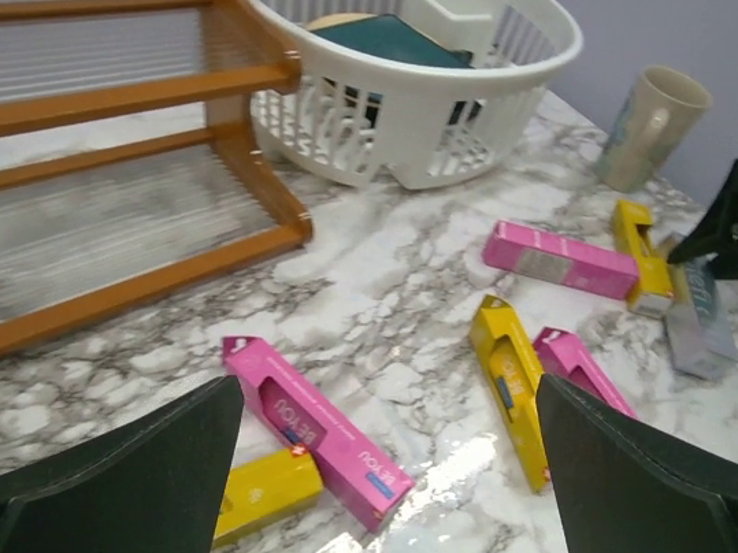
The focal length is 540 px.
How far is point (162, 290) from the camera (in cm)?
42.9
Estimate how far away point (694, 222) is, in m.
0.725
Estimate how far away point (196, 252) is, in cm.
48.4
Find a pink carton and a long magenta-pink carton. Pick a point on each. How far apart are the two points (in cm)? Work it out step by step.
Pink carton: at (367, 482), depth ≈ 35.2 cm
Long magenta-pink carton: at (562, 353), depth ≈ 46.4 cm
Gap in the image plane ≈ 17.7 cm
Depth gap = 46.4 - 35.2 = 11.2 cm
Straight-line distance = sqrt(gap in the image plane^2 + depth gap^2) = sqrt(17.7^2 + 11.2^2) = 20.9 cm
